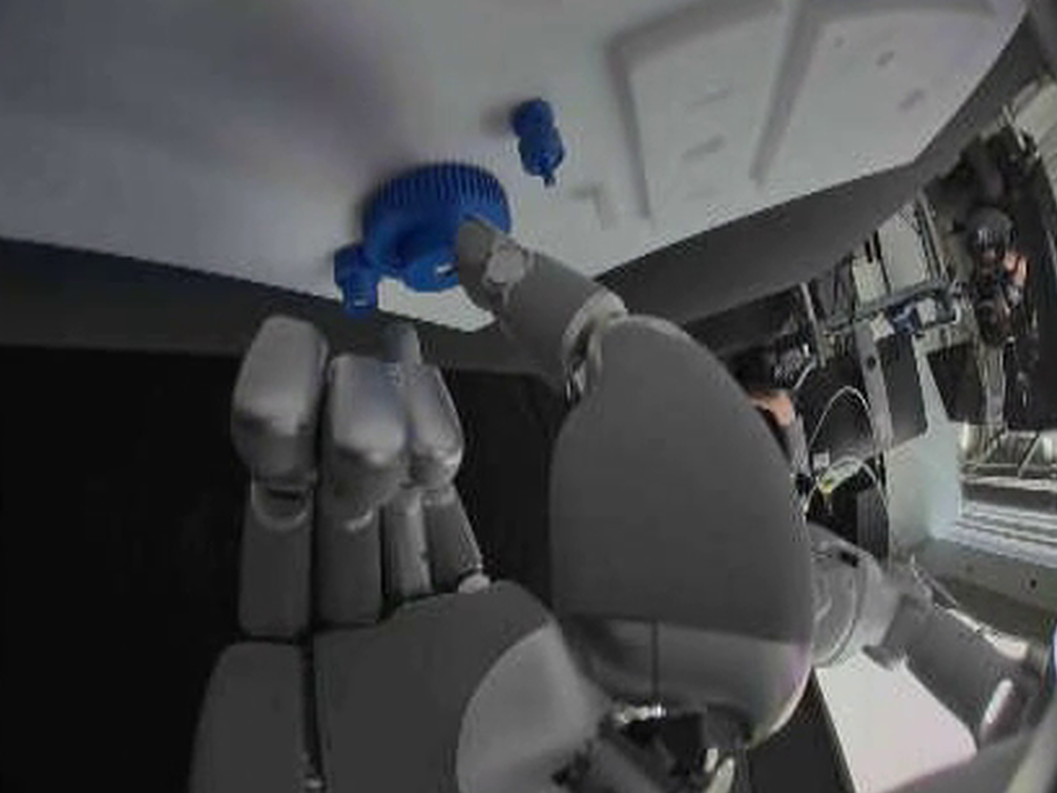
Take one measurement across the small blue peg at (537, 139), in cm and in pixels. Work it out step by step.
True span ≈ 2.3 cm
Opposite edges: (526, 102), (553, 186)
Apparent span = √((553 − 526)² + (186 − 102)²) = 88 px
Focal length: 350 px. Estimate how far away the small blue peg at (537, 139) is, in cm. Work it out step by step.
Distance = focal length × true span / apparent span = 350 × 2.3 / 88 = 9.1 cm
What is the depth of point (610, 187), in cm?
14.2
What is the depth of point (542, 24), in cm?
6.8
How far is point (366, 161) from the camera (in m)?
0.10
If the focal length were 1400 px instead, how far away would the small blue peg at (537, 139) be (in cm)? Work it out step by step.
Distance = focal length × true span / apparent span = 1400 × 2.3 / 88 = 36.6 cm
